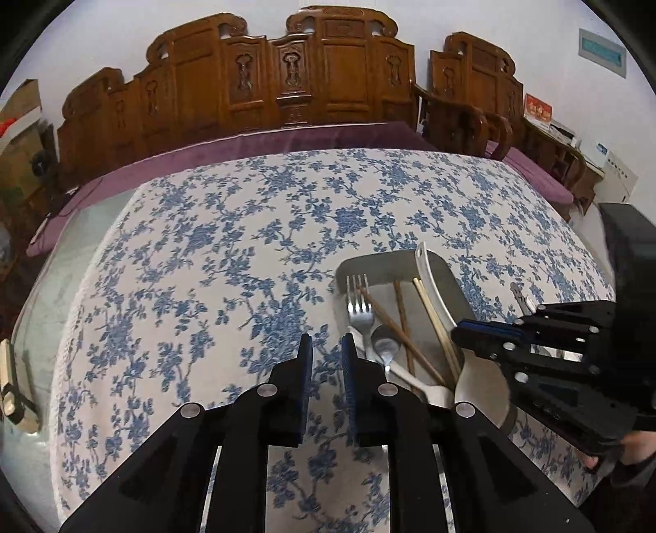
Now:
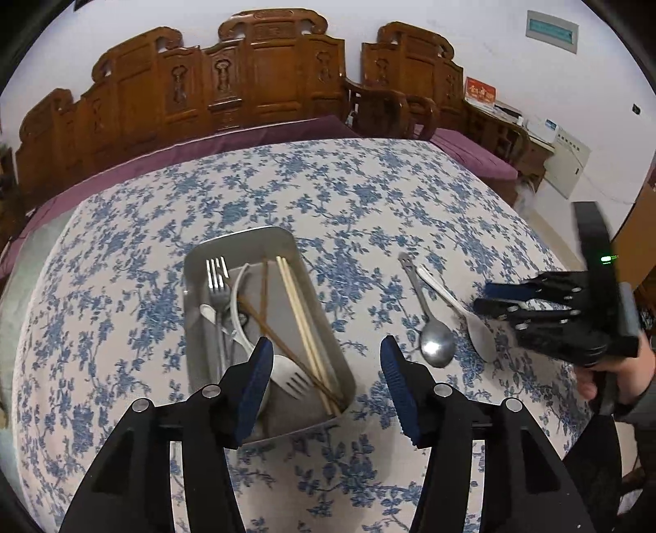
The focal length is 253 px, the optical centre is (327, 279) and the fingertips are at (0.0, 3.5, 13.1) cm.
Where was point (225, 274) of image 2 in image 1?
[368, 294]
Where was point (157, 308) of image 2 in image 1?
[278, 324]
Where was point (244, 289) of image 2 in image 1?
[385, 311]
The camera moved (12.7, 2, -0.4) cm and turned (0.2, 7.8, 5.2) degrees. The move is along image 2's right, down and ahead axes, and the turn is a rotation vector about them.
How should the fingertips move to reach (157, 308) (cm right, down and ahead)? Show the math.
In image 1: (278, 324)
Lens distortion: too large to triangulate
Estimated depth: about 25.9 cm
Right of the camera: about -21.0 cm
Down from the camera: about 3.6 cm
Offset = (right, down, depth) - fingertips = (-21.0, 3.6, 25.9) - (0.0, 3.5, 13.1) = (-21.0, 0.1, 12.8) cm
Between the fingers? no
